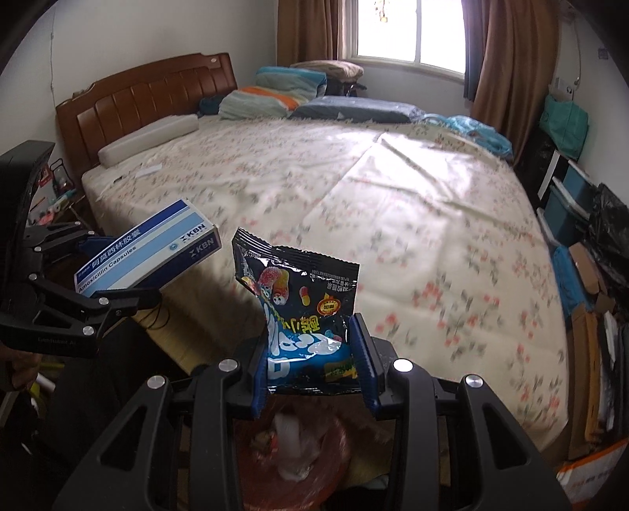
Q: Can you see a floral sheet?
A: yes
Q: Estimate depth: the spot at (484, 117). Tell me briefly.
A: Around 132.9 centimeters.
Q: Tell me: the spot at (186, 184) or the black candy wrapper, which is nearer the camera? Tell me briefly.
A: Closer: the black candy wrapper
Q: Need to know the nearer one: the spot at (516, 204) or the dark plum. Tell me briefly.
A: I can't answer that: there isn't a dark plum in the photo.
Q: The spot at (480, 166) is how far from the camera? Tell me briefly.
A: The camera is 66.5 centimeters from the spot at (480, 166).
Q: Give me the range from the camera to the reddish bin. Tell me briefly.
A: Around 48.6 centimeters.
